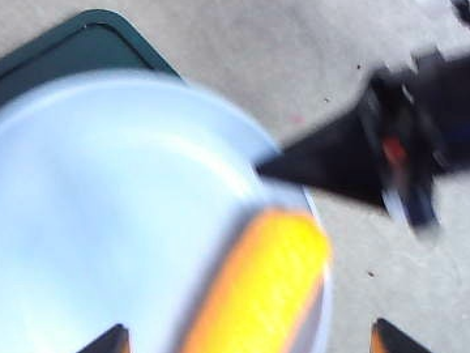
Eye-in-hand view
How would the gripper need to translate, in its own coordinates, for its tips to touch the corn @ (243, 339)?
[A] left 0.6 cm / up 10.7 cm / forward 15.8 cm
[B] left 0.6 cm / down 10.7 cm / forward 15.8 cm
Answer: B
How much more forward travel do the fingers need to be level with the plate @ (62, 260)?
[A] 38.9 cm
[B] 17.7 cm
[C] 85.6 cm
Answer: B
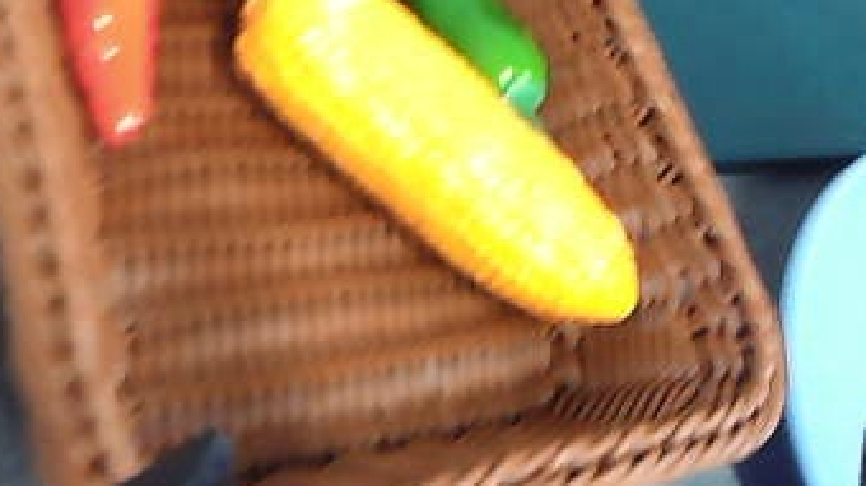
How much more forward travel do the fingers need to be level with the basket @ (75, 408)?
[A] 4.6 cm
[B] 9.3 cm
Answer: B
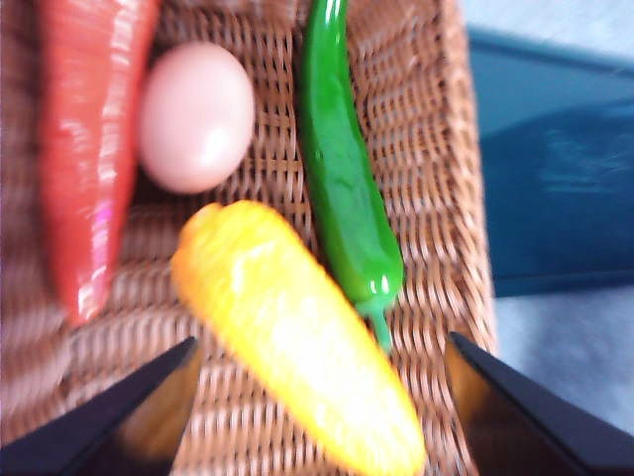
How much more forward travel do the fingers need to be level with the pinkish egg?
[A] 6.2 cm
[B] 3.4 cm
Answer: A
